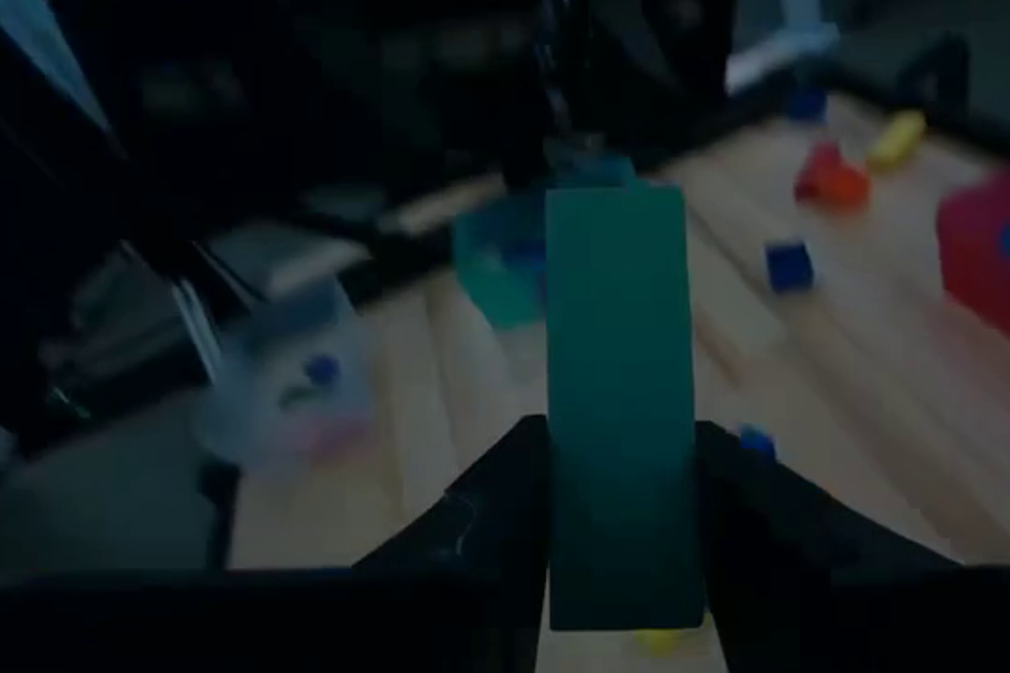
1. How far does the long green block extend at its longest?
2.7 inches
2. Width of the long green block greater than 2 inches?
No
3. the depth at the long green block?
3.7 inches
